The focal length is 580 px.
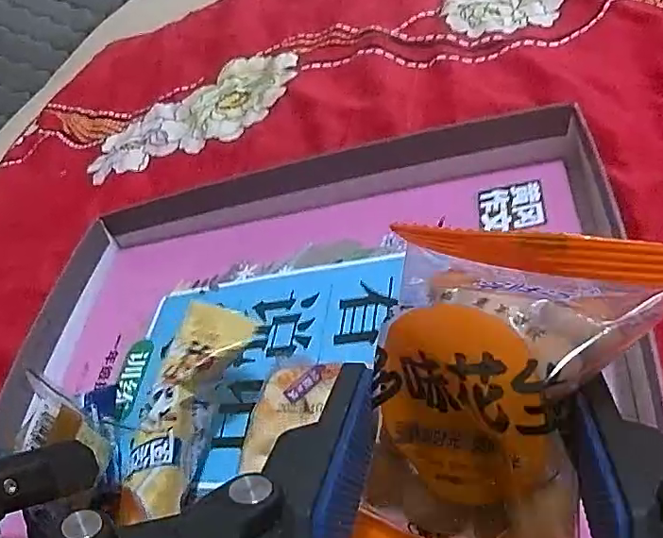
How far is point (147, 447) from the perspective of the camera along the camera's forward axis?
206mm

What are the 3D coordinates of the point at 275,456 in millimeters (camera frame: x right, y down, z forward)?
(-10, 31, 93)

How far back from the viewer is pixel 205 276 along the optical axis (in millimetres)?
318

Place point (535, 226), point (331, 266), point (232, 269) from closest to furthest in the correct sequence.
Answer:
point (535, 226) < point (331, 266) < point (232, 269)

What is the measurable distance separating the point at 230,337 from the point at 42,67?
33.27 inches

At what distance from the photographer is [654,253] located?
3.87 inches

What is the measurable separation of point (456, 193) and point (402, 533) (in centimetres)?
19.6

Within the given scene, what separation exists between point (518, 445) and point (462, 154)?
8.19 inches

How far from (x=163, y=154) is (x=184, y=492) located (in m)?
0.301

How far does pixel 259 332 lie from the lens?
0.269 metres

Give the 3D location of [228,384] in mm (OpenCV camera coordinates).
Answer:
(-42, 45, 223)

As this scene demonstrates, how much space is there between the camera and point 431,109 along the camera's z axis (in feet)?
1.088

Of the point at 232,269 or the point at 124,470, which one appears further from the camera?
the point at 232,269

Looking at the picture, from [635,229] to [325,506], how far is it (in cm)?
19.3

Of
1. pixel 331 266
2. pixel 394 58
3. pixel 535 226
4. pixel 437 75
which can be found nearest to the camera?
pixel 535 226

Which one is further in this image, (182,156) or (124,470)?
(182,156)

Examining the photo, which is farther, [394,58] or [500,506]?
[394,58]

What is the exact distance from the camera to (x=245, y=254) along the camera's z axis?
0.317 m

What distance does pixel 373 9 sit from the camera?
0.468m

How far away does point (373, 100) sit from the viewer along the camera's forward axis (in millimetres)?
359

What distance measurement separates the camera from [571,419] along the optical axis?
94 mm

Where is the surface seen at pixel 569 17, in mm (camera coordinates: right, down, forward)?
(157, -174, 347)

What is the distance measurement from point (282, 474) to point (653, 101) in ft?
0.908
